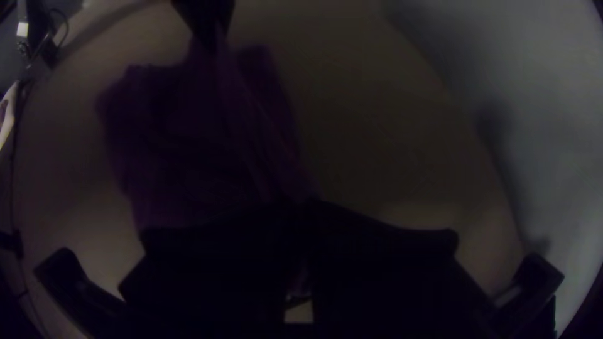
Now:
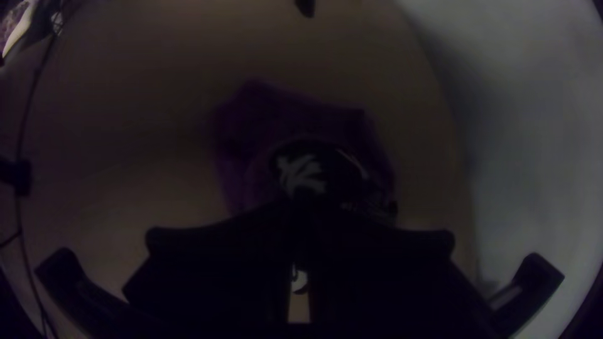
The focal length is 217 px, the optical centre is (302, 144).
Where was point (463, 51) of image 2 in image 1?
out of view
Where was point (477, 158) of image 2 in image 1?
[476, 93]
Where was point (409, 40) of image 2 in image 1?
out of view
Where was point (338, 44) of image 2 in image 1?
[235, 25]
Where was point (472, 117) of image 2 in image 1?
[452, 47]
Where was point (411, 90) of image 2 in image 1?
[349, 38]
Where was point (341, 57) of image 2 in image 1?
[239, 36]
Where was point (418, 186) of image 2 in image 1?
[387, 153]
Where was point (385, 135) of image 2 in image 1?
[312, 101]
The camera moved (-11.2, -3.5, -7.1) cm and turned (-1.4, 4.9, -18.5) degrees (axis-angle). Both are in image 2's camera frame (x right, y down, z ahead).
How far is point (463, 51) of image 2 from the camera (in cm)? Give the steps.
In image 1: out of view, so can't triangulate
Depth ≈ 42.1 cm
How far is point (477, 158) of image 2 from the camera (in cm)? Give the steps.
In image 1: (476, 93)
Lens distortion: too large to triangulate
Depth ≈ 42.6 cm
